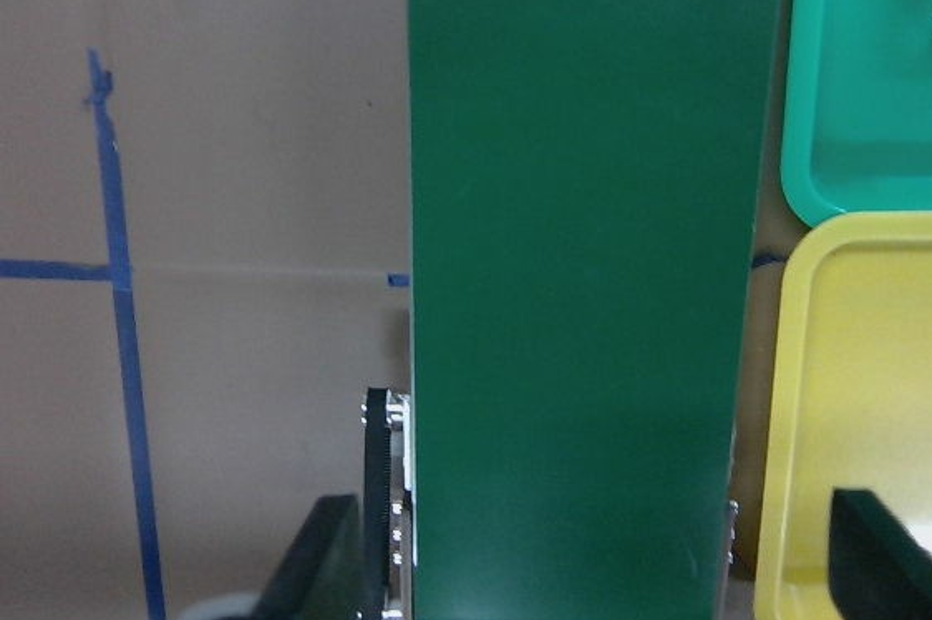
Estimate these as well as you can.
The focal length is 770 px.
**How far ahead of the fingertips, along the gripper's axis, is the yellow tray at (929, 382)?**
0.265 meters

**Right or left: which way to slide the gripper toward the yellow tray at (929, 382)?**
right

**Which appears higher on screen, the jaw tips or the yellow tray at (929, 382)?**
the yellow tray at (929, 382)

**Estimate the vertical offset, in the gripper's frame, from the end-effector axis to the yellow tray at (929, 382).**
down by 0.051 meters

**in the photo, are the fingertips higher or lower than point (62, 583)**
higher

